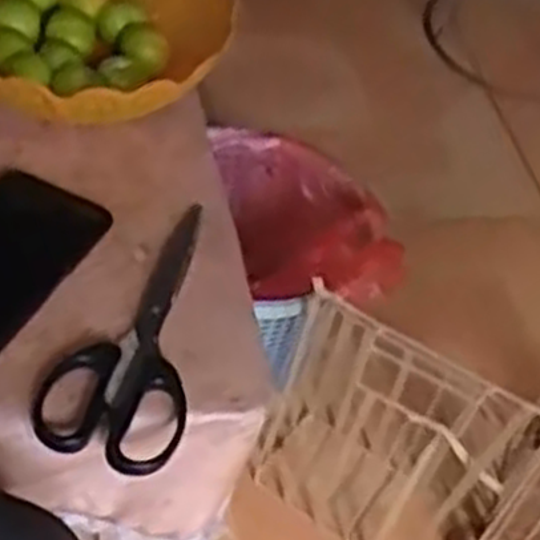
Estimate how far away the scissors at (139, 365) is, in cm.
57.7
